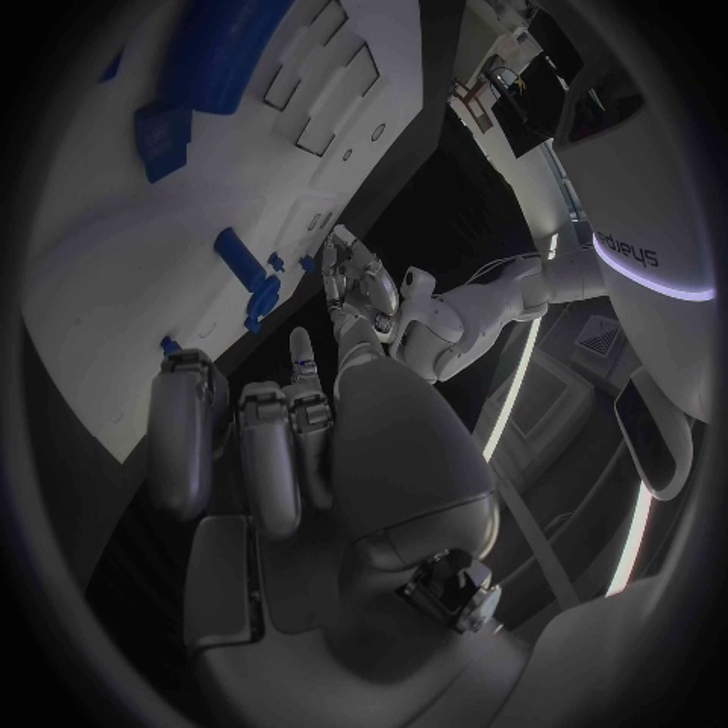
Work out how far the surface at 246,320 is from the camera's viewpoint. Answer in cm.
Answer:
27.7 centimetres.
Q: distance between the surface at 326,196 and the surface at 246,320? Answer in cm.
Answer:
18.3 centimetres.
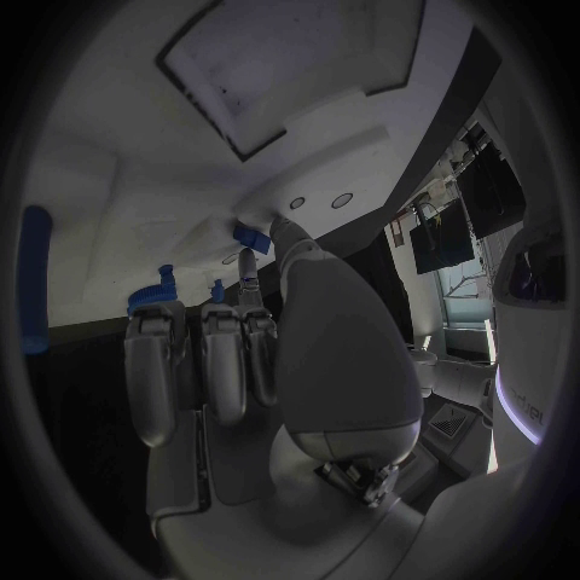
Work out how far the surface at 289,173 is from the camera's viewpoint. Answer in cm.
Answer:
9.5 centimetres.
Q: distance between the surface at 289,173 and the surface at 404,167? Answer in cm.
Answer:
13.0 centimetres.
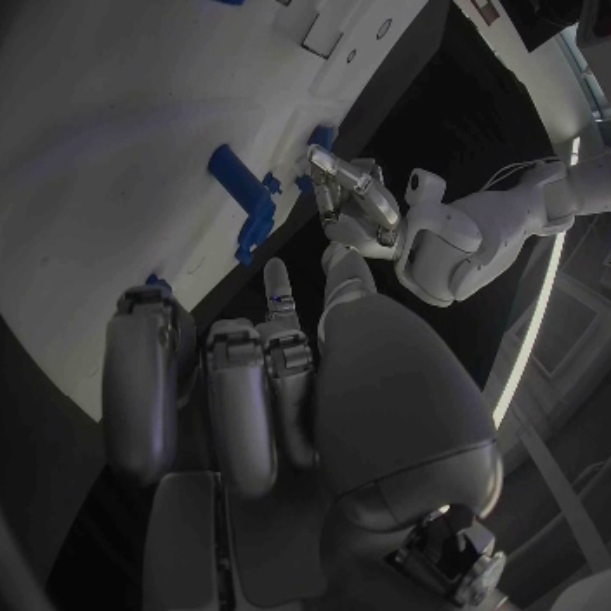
Work out how far the surface at 157,111 is from the camera's viewpoint. Answer in cm.
Answer:
8.1 centimetres.
Q: distance between the surface at 275,92 and the surface at 512,379? Answer in cm.
Answer:
222.7 centimetres.
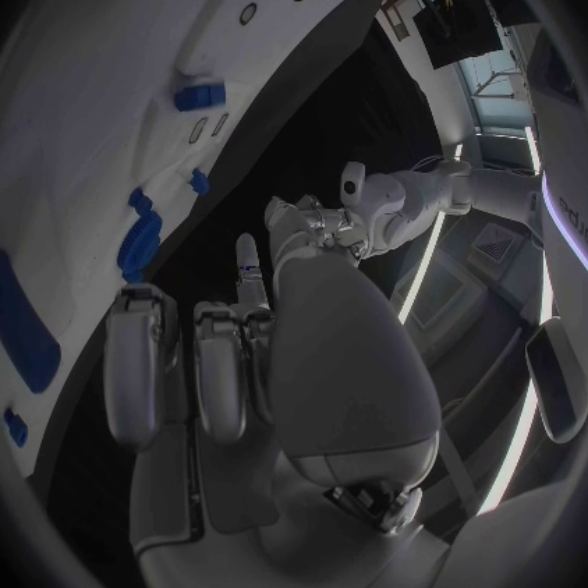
Work out how far the surface at 131,215 is from the camera's viewpoint. Answer in cm.
Answer:
11.9 centimetres.
Q: distance between the surface at 438,351 and the surface at 439,262? Answer in cm.
Answer:
102.7 centimetres.
